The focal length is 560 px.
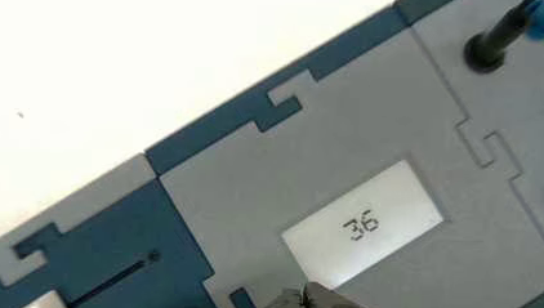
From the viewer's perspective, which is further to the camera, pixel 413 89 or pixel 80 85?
pixel 80 85

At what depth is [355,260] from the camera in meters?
0.182

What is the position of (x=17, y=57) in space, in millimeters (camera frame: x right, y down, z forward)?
(-128, -48, 285)

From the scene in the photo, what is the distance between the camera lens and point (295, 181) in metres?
0.187

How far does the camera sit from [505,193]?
0.611ft

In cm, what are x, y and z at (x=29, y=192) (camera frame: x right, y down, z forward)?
(-12.0, 1.9, 27.3)

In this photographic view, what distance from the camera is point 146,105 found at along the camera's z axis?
28.1 cm

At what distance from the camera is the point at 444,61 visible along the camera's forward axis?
0.194 meters

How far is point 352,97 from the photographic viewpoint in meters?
0.192

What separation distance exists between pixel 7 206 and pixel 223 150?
0.144 metres

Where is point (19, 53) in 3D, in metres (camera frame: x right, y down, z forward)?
(-0.127, -0.050, 0.286)

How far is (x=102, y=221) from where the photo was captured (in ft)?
0.602

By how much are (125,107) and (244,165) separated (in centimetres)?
11.6

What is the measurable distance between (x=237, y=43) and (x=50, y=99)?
9.7 centimetres

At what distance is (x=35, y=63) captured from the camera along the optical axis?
0.285 m

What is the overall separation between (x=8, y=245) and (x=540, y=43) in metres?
0.192

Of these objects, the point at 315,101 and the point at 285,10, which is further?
the point at 285,10

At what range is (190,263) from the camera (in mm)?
181

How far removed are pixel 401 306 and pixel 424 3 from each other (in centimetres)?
10.3

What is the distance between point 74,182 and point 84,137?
0.023m

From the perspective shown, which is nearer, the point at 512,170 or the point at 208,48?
the point at 512,170
